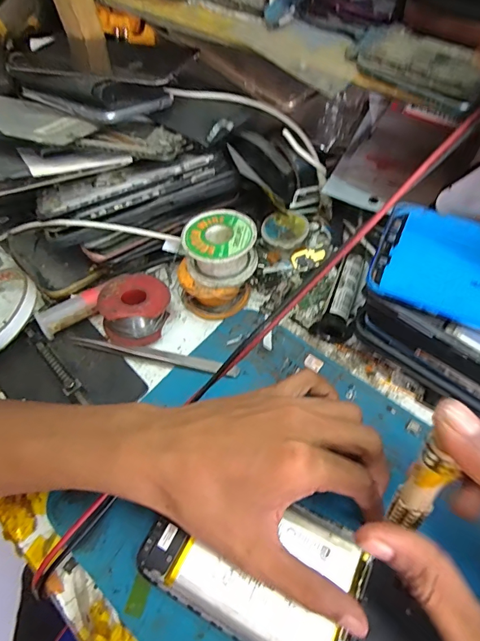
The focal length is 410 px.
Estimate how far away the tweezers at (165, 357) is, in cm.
30.5
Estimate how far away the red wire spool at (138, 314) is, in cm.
31.4
